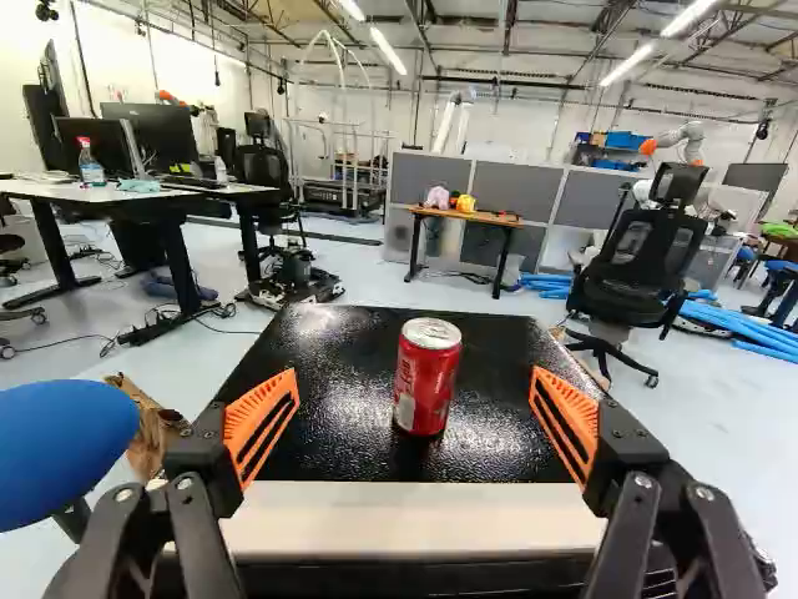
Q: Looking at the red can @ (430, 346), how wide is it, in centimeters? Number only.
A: 6
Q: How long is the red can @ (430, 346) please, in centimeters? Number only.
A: 12
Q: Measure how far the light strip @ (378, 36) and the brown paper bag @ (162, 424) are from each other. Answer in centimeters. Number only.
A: 696
